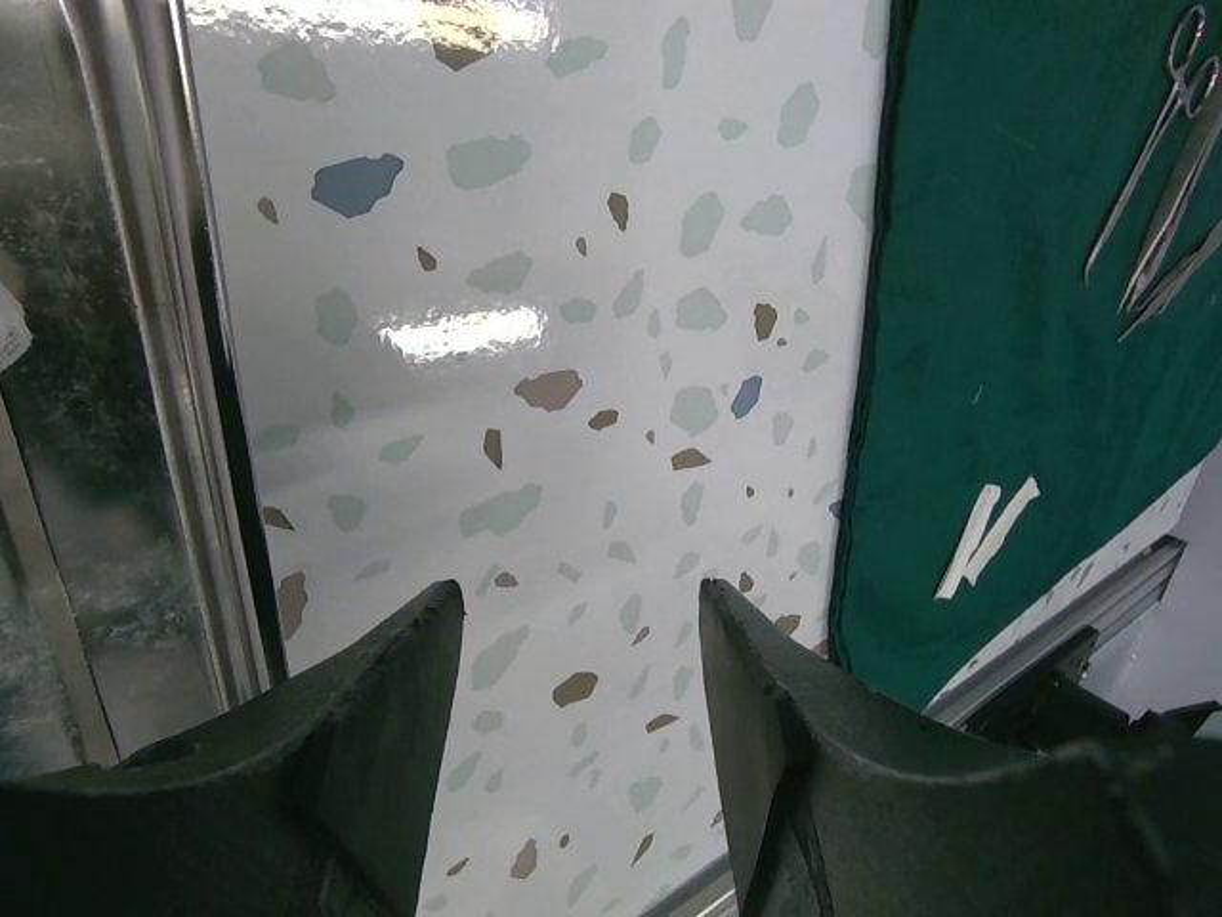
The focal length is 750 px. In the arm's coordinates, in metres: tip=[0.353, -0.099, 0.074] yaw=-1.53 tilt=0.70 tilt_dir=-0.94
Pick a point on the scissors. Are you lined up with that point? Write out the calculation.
Scissors: at (1190, 94)
Where the gripper would land if lowered vertically: (450, 468)
Gap right in the picture: about 0.396 m
Gap up in the picture: about 0.089 m
Picture right, in the arm's axes = (cos(yaw), sin(yaw)) = (cos(-1.53), sin(-1.53)) = (0.041, -0.999)
Picture up, in the arm's axes = (-sin(yaw), cos(yaw)) = (0.999, 0.041)
Move = gap right * picture right + gap up * picture up = 0.396 * (0.041, -0.999) + 0.089 * (0.999, 0.041) = (0.105, -0.392) m
Goal = tip + move = (0.353, -0.099) + (0.105, -0.392) = (0.458, -0.491) m
Length of the move = sqrt(0.105^2 + (-0.392)^2) = 0.406 m
Lined up (within 0.02 m)? 0.406 >= 0.02, so no
